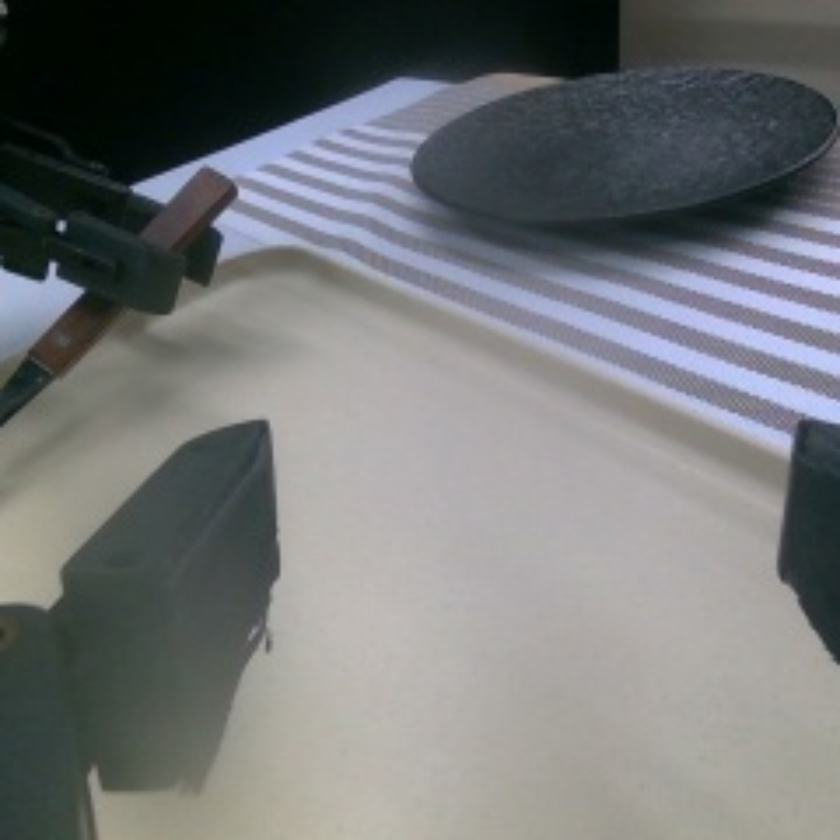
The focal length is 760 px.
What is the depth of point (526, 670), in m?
0.171
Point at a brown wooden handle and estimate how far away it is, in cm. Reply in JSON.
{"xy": [208, 194], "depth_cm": 28.0}
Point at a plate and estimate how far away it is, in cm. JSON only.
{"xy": [656, 141], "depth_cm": 39.9}
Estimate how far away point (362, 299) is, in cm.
31.9
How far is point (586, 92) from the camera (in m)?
0.453
